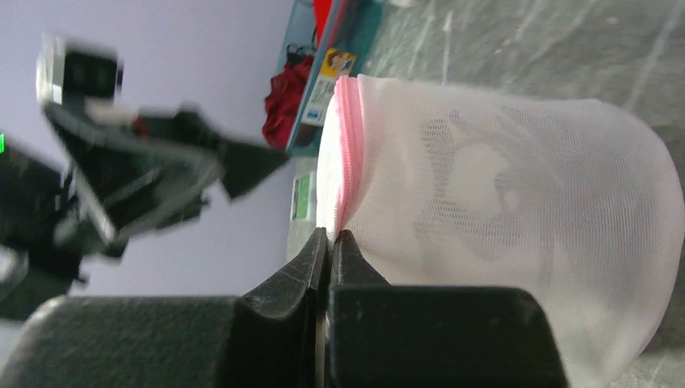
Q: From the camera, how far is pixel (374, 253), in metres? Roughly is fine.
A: 0.14
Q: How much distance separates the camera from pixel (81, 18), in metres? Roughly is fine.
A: 0.66
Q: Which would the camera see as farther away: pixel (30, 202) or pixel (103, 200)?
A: pixel (30, 202)
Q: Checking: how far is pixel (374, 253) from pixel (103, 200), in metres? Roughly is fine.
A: 0.18
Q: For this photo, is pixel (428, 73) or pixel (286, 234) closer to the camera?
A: pixel (428, 73)
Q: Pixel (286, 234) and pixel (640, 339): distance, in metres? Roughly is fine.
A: 0.72
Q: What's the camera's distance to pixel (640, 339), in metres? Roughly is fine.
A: 0.17
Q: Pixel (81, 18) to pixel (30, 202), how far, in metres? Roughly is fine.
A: 0.59
